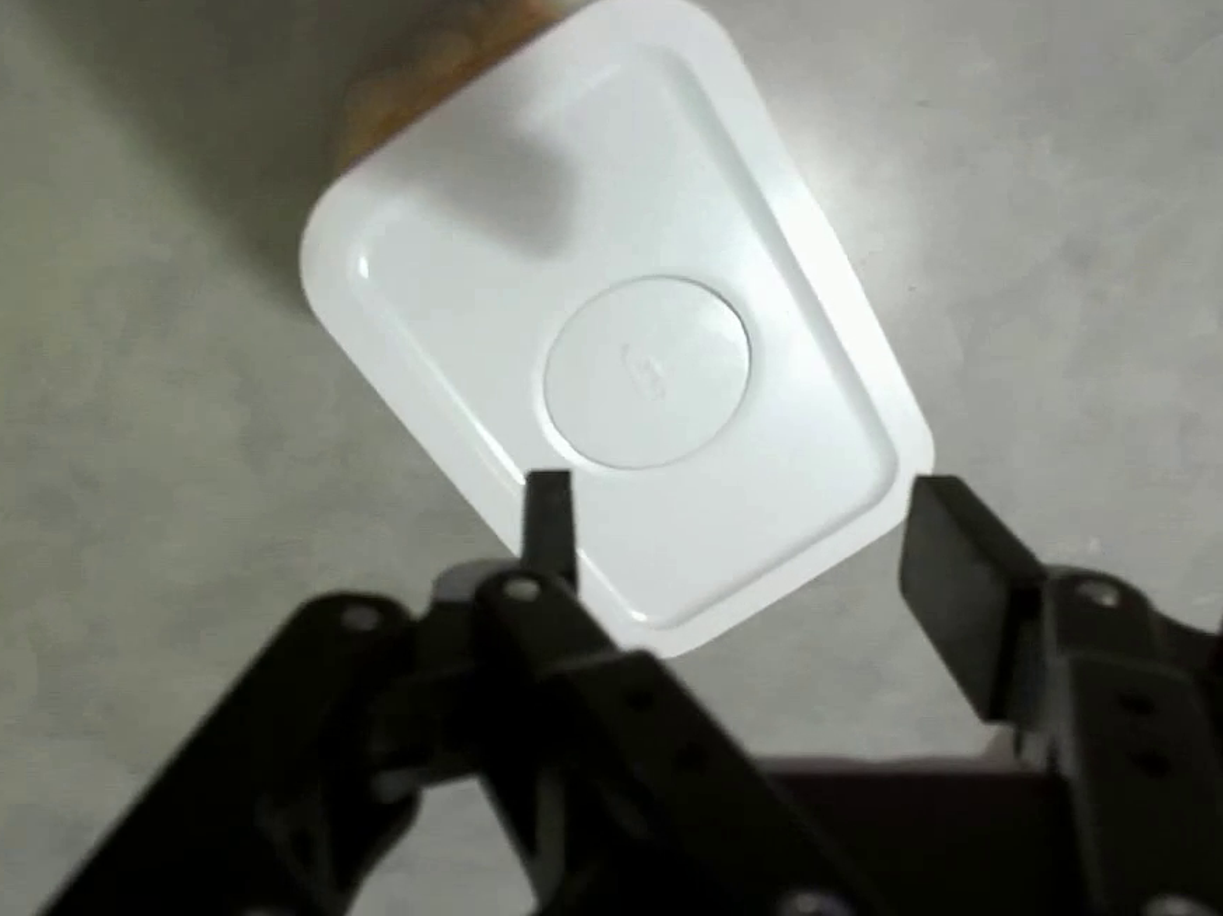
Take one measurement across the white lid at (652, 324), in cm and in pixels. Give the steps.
Actual size ≈ 10.6 cm
Opposite edges: (443, 468), (819, 211)
Apparent size = √((819 - 443)² + (468 - 211)²) = 455 px
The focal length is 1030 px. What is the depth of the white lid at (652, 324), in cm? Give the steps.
Depth = focal length × actual size / apparent size = 1030 × 10.6 / 455 = 24.0 cm
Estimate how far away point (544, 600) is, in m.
0.122
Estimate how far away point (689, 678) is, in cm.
52.5
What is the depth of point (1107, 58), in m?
0.406
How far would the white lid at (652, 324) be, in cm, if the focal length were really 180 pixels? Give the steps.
Depth = focal length × actual size / apparent size = 180 × 10.6 / 455 = 4.2 cm
